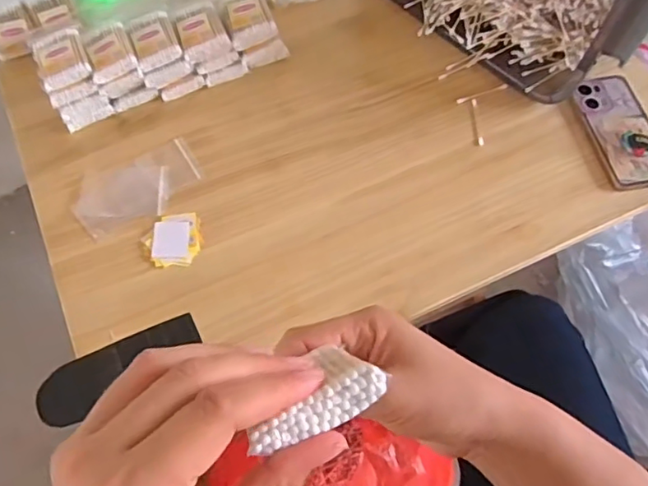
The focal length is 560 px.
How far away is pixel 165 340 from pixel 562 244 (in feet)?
1.449

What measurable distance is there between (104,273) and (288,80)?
34.1 cm

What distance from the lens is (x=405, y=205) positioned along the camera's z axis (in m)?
0.641

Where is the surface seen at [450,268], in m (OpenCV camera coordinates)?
(0.135, 0.028, 0.602)

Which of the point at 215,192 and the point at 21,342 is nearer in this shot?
the point at 215,192

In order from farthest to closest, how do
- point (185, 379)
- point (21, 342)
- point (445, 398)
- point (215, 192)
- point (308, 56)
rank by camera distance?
point (21, 342) > point (308, 56) > point (215, 192) > point (445, 398) > point (185, 379)

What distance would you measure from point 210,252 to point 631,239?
0.833 meters

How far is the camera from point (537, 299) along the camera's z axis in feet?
2.011

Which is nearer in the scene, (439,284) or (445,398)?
(445,398)

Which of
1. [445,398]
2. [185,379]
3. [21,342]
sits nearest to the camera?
[185,379]

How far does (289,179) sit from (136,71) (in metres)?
0.226

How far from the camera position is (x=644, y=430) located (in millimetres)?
910

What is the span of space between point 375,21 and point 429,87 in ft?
0.424

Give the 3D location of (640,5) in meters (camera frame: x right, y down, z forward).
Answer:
(0.332, -0.249, 0.597)

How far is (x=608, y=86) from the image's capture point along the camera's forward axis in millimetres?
720

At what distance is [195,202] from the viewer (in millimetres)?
648

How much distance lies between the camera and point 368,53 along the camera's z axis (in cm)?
76.0

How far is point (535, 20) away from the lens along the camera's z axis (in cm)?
72.7

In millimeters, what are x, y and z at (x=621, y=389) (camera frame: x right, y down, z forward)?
(486, 240, 916)

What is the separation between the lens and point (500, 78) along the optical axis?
73.4 centimetres

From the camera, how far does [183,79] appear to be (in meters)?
0.707

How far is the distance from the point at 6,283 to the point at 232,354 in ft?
3.800

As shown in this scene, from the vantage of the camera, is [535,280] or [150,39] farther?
[535,280]
